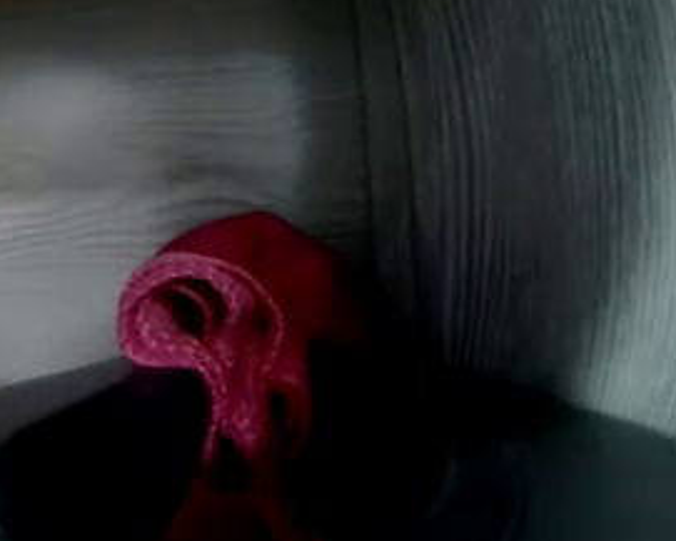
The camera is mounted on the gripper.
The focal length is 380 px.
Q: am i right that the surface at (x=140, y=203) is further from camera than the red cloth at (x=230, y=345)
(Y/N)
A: Y
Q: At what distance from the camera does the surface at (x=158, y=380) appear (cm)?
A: Roughly 8.7 cm from the viewpoint.
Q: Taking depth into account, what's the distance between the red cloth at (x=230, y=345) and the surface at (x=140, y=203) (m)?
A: It comes to 0.064 m.
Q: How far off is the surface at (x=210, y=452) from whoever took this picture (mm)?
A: 101 mm.
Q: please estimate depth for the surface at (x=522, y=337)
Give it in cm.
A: The surface at (x=522, y=337) sits about 8.0 cm away.
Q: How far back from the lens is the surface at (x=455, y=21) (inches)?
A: Looks like 2.7 in.
